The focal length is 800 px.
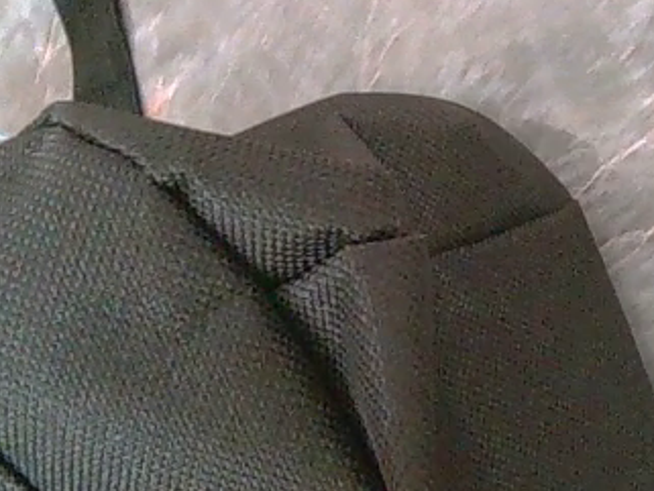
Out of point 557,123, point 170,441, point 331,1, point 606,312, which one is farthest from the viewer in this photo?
point 331,1

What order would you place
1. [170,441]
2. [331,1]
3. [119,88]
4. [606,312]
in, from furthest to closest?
[119,88], [331,1], [606,312], [170,441]

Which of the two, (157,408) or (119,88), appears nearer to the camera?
(157,408)

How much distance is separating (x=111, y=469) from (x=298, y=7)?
14.2 centimetres

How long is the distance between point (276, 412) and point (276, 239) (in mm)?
21

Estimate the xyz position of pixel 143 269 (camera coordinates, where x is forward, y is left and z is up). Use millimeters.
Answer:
(104, 23, -3)

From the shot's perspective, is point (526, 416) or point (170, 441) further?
point (526, 416)

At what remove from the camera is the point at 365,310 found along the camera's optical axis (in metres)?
0.097

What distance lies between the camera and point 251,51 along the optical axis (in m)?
0.221

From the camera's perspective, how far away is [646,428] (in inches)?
5.52

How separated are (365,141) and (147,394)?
6.1 centimetres

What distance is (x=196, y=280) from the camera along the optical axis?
0.103m

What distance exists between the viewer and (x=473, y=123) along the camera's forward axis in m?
0.157

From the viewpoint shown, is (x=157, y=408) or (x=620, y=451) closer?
(x=157, y=408)

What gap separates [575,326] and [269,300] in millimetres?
63

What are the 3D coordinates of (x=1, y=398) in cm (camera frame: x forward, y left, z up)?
(10.6, 4.1, -1.9)

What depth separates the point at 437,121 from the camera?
0.151m

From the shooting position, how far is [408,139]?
0.465ft

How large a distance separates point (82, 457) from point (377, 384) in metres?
0.038

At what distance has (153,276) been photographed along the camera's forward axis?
0.341 ft

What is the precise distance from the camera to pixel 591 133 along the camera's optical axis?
163mm

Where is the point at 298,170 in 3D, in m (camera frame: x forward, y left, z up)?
(0.110, 0.004, 0.010)

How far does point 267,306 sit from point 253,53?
133mm
